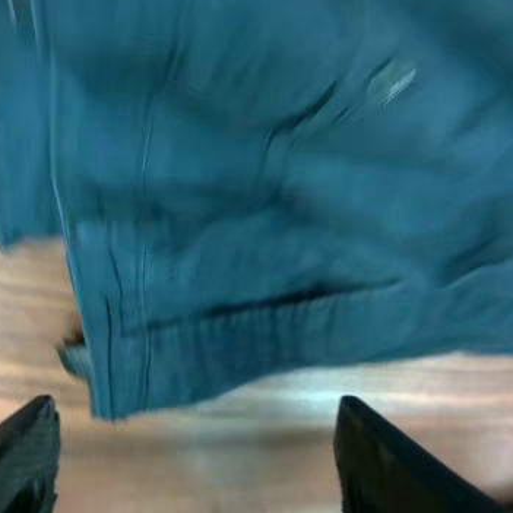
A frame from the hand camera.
(1) The gripper needs to line up with the cloth @ (338, 170); what side-to-side move does that take in m?
Solution: For the cloth @ (338, 170): 0.078 metres right.
(2) how far till the fingertips are even with the cloth @ (338, 170)
Answer in m.
Solution: 0.191 metres in the pointing direction.
